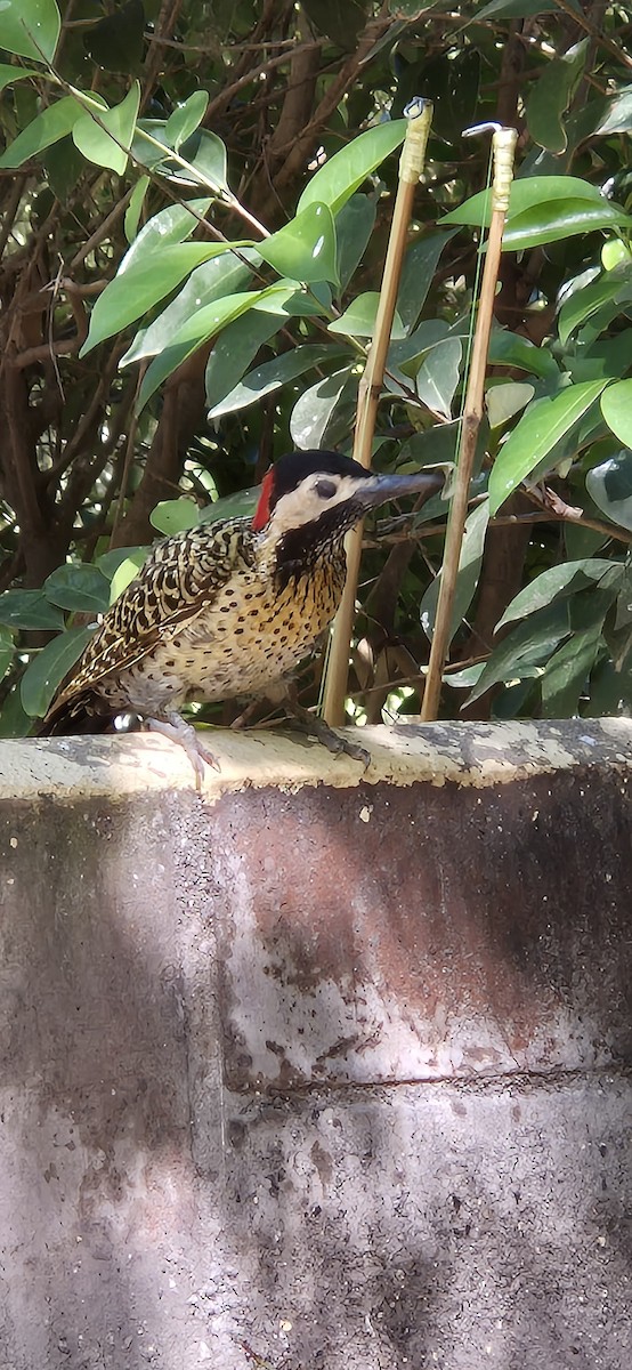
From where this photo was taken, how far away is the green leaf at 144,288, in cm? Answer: 103.2
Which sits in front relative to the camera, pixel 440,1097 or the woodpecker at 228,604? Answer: pixel 440,1097
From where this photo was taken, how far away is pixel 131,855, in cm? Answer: 98.9
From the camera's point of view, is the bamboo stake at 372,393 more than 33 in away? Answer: yes
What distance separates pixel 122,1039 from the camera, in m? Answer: 0.973
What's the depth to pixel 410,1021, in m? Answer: 1.028
